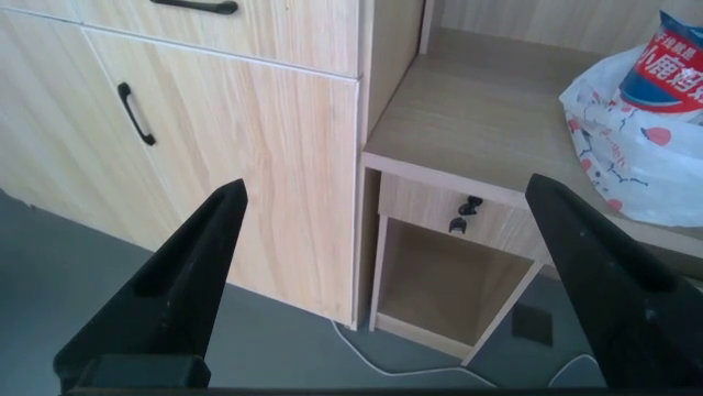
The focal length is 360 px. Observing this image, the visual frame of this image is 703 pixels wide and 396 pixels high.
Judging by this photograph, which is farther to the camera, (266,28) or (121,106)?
(121,106)

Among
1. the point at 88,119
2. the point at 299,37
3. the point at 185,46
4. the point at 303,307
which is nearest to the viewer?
the point at 299,37

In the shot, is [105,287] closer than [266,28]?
No

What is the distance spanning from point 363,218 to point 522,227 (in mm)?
260

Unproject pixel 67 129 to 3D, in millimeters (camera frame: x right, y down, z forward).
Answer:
(-610, -173, 766)

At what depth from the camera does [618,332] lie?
84 mm

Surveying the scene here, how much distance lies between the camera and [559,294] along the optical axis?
44.70 inches

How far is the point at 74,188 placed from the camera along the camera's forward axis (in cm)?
98.3

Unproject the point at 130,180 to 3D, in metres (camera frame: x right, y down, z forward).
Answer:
(-0.514, -0.066, 0.830)

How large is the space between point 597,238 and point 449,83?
1.960 feet

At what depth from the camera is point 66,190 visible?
1009 mm

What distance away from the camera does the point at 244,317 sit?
1.072 metres

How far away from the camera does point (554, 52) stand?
0.712 meters

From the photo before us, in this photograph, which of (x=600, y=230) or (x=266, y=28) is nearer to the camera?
(x=600, y=230)

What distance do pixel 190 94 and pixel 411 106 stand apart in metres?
0.350

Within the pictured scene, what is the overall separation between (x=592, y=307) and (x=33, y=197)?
59.08 inches

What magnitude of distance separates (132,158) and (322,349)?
2.226 ft

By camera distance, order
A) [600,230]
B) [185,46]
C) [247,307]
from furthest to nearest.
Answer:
1. [247,307]
2. [185,46]
3. [600,230]

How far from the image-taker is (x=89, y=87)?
0.635 metres

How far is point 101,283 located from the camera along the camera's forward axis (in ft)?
3.688

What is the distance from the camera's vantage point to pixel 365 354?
39.93 inches

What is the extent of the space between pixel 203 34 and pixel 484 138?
0.421 metres

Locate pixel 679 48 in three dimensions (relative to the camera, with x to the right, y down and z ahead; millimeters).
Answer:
(430, -213, 478)
